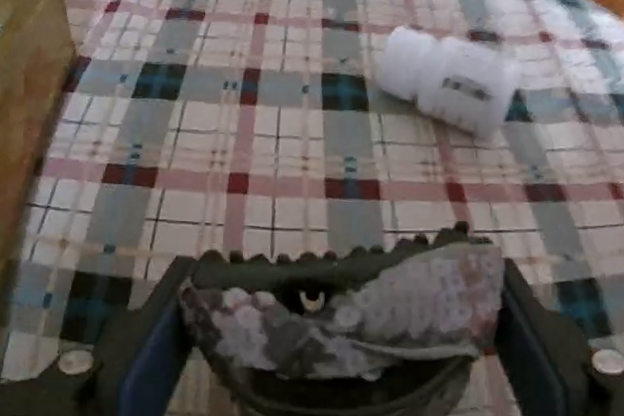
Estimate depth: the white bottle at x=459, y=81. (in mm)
186

